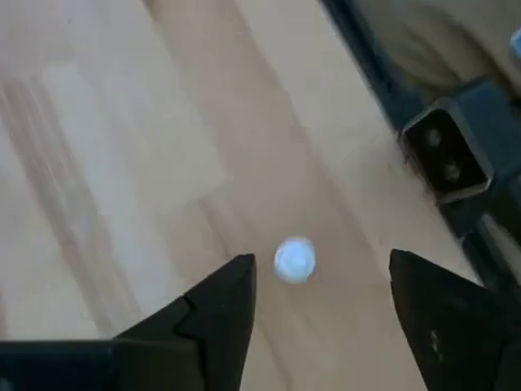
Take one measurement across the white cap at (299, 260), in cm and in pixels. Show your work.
Real size: about 1.6 cm
Edge pixels: (275, 260), (315, 260)
Size in pixels = 315 - 275 = 40 px
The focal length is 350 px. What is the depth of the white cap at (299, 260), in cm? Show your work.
Distance from the camera = focal length * real size / size in pixels = 350 * 1.6 / 40 = 14.0 cm
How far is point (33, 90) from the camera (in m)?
0.184
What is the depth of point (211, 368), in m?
0.065
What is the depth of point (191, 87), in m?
0.191
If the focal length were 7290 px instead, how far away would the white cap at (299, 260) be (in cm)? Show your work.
Distance from the camera = focal length * real size / size in pixels = 7290 * 1.6 / 40 = 291.6 cm
